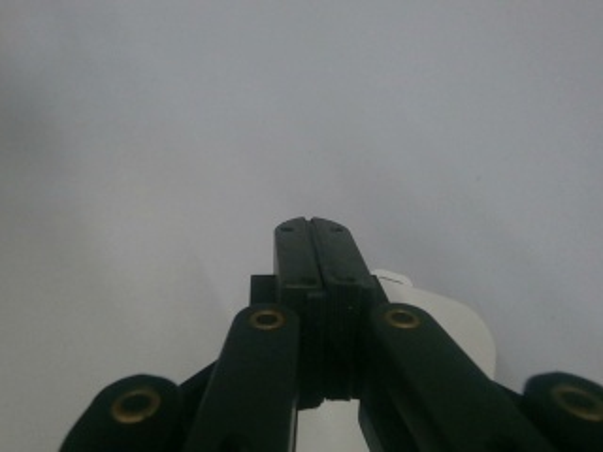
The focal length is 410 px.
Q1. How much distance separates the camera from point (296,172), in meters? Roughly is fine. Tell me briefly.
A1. Point (296,172) sits about 0.20 m away.

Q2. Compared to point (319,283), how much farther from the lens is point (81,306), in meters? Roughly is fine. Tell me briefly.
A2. Point (81,306) is farther by 0.09 m.

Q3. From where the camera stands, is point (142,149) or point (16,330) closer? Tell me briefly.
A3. Point (16,330), by the look of it.

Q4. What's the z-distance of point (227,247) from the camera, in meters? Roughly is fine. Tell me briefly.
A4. Estimated at 0.18 m.

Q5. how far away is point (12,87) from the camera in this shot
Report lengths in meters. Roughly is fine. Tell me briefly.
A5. 0.22 m from the camera.

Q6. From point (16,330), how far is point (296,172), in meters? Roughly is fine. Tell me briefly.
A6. Somewhere around 0.14 m.

